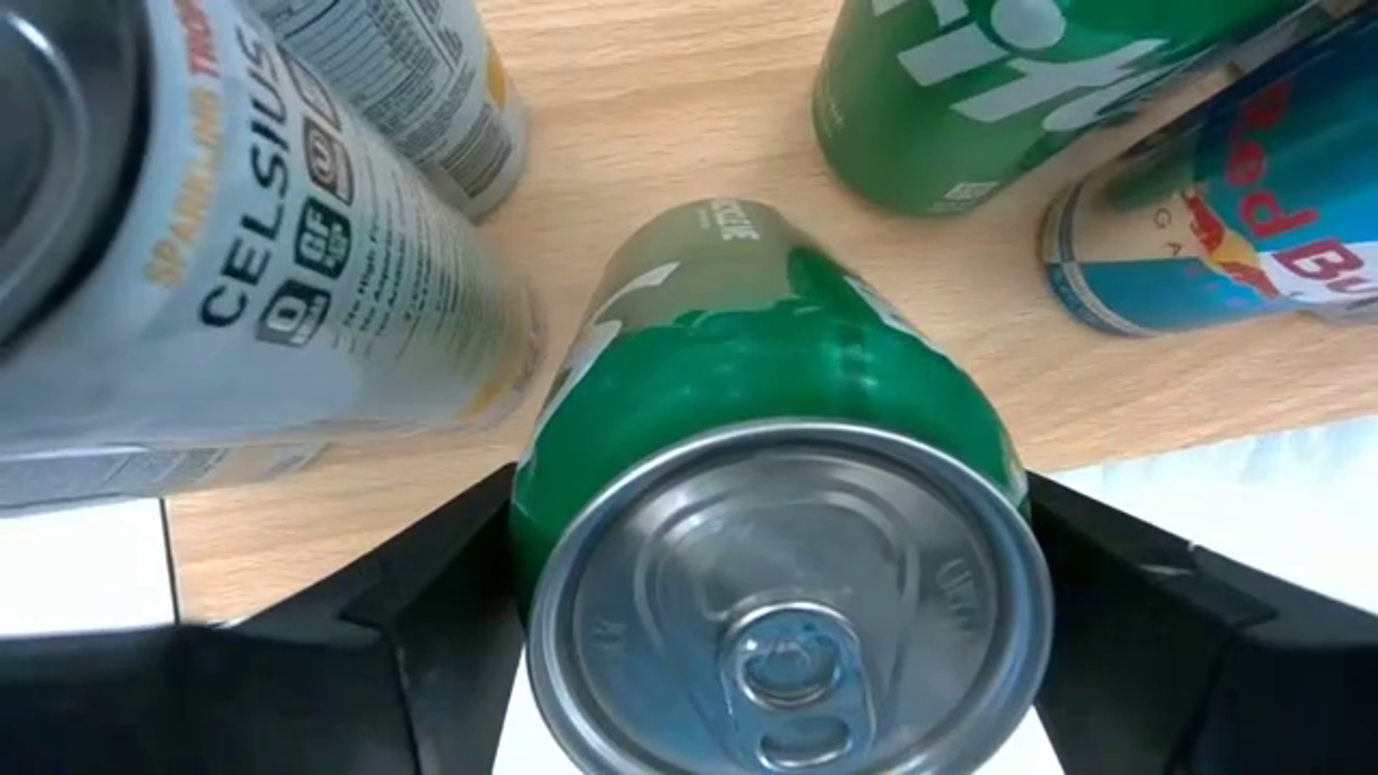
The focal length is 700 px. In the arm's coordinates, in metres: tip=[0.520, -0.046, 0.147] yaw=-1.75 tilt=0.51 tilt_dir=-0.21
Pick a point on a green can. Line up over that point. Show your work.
Green can: pixel (778, 466)
Going straight down, the gripper lands at: (748, 504)
Offset right in the image ≈ -0.001 m
Offset up in the image ≈ 0.005 m
Image right, in the arm's axes = (cos(yaw), sin(yaw)) = (cos(-1.75), sin(-1.75)) = (-0.178, -0.984)
Image up, in the arm's axes = (-sin(yaw), cos(yaw)) = (0.984, -0.178)
Move = offset right × image right + offset up × image up = -0.001 × (-0.178, -0.984) + 0.005 × (0.984, -0.178) = (0.005, 0.000) m
Target = tip + move = (0.520, -0.046) + (0.005, 0.000) = (0.525, -0.046) m
Length of the move = √(0.005² + 0.000²) = 0.005 m
Lined up already (within 0.02 m)? 0.005 < 0.02, so yes
